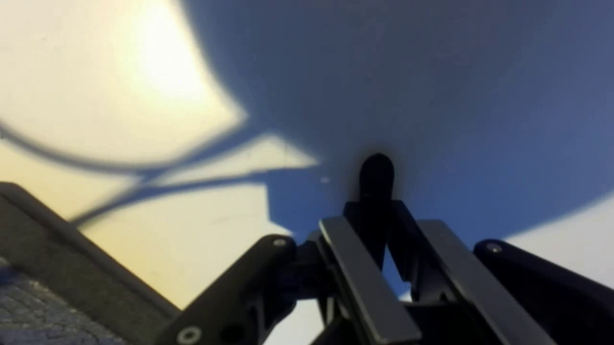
farther target (the spot at <499, 288>, the spot at <18, 132>): spot at <18, 132>
spatial distance the spot at <45, 110> to the spot at <18, 132> (mm): 16
range to the spot at <471, 215> (mm): 172
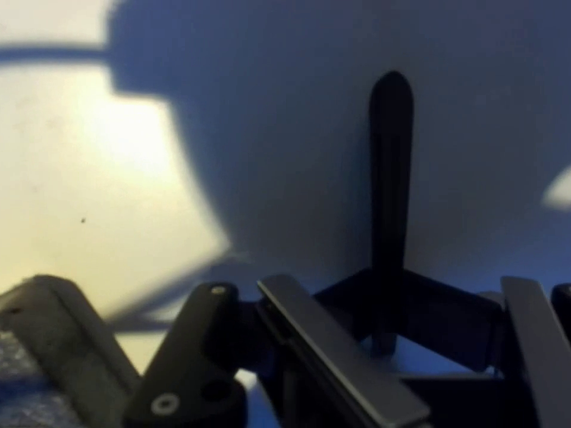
spatial distance the spot at <458, 141> to the spot at <150, 375> (mm): 110
range to the spot at <479, 332> (mm): 112
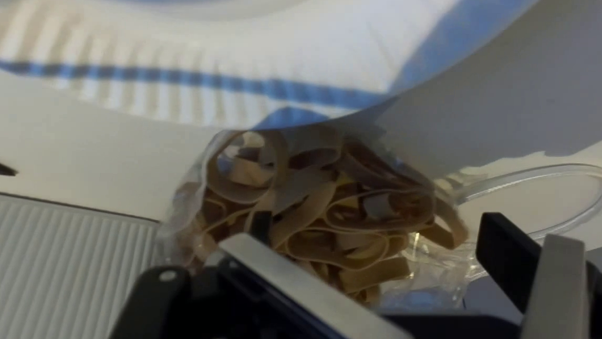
spatial distance the spot at <53, 101> to the spot at <533, 221> (mm): 307
range to the spot at <272, 79> (mm): 145
